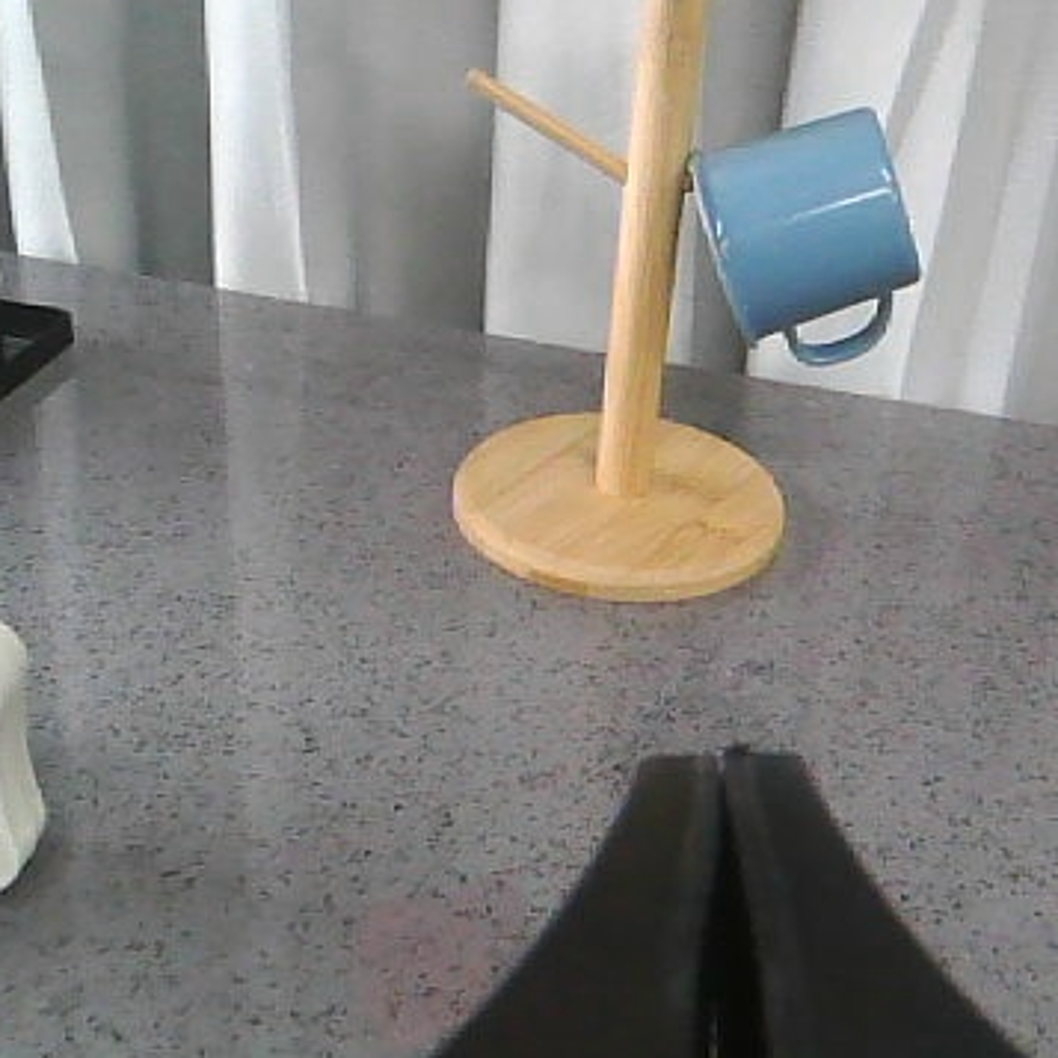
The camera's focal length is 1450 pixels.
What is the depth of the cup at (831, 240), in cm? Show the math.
Actual size ≈ 6.8 cm
Edges: (718, 272), (906, 219)
Size in pixels = √((906 − 718)² + (272 − 219)²) = 195 px
Depth = focal length × actual size / size in pixels = 1450 × 6.8 / 195 = 50.6 cm
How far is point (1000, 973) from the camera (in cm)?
39.3
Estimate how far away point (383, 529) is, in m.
0.547
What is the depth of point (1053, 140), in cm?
63.4
